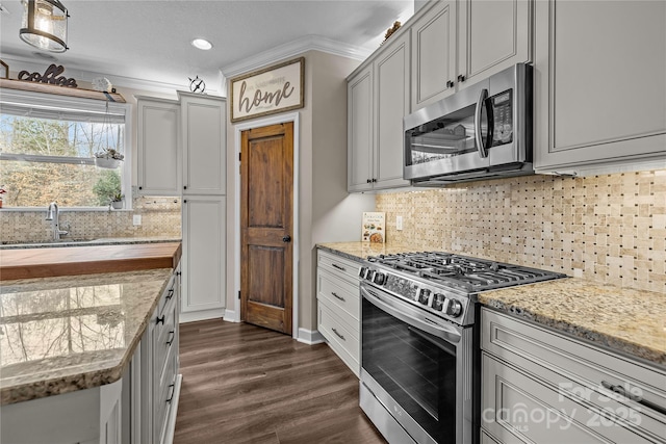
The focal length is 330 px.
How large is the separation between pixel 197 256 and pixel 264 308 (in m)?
0.97

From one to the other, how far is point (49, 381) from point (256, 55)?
3.43 meters

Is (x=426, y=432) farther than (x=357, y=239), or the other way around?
(x=357, y=239)

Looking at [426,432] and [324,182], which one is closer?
[426,432]

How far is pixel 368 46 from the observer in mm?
3168

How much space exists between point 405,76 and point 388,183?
0.76 m

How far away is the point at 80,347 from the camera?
68 centimetres

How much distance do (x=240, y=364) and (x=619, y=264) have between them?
2500 mm

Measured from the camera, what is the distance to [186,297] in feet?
11.6

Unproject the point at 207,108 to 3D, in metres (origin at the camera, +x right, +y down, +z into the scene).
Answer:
(-1.40, -1.27, 3.65)

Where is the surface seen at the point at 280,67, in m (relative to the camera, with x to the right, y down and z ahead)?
(-0.52, -1.55, 3.25)

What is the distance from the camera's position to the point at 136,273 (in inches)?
56.1

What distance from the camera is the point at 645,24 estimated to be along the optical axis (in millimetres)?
1081

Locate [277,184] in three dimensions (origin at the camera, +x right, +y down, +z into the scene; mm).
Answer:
(-564, -380, 3305)

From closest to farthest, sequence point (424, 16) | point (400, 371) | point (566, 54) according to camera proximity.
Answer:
1. point (566, 54)
2. point (400, 371)
3. point (424, 16)

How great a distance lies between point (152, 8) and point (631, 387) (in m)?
3.56

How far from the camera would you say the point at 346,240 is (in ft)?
10.6

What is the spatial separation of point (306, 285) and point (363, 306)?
45.6 inches

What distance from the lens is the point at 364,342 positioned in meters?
2.05

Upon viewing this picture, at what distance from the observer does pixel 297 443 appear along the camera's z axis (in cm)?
174

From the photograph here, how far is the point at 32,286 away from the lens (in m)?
1.18

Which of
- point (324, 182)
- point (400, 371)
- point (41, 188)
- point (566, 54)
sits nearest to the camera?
point (566, 54)

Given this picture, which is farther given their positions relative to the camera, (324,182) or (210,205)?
(210,205)
